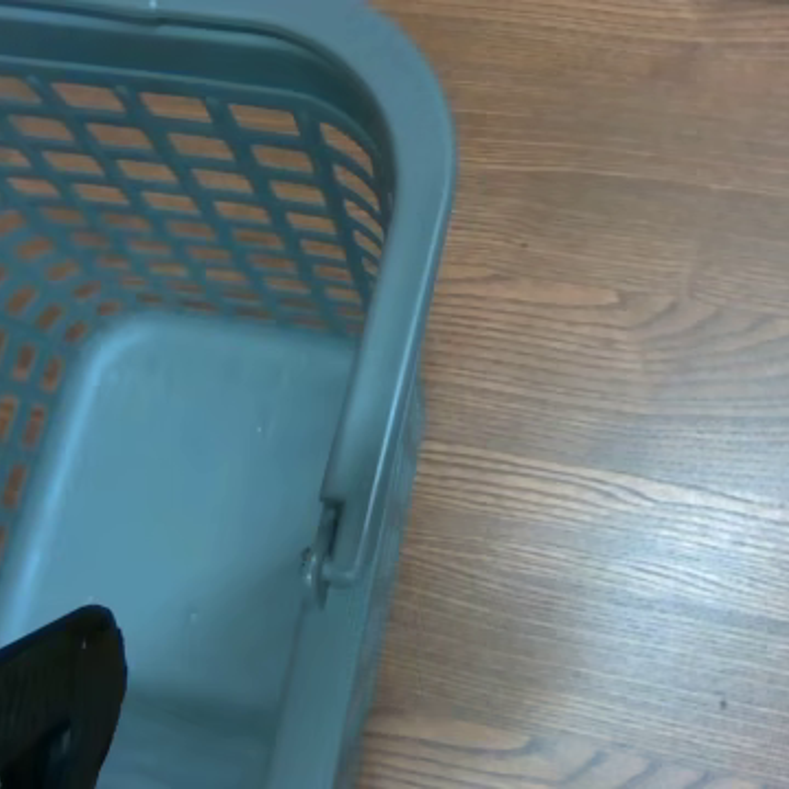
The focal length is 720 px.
Measured at the fingertips, my distance to the grey basket at column 119, row 189 is 30.9 centimetres.
